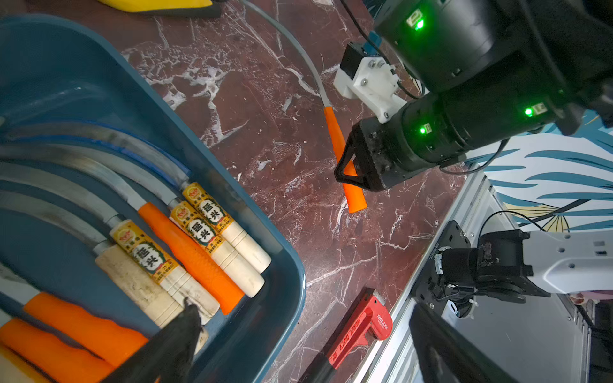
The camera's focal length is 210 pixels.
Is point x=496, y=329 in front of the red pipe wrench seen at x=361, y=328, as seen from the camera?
no
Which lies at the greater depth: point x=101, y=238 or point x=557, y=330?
point x=557, y=330
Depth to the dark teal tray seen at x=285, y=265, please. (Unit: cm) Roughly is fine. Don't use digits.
twenty-five centimetres
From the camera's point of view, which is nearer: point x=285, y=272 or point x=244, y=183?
point x=285, y=272
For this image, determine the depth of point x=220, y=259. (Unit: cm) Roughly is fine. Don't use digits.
twenty-four centimetres
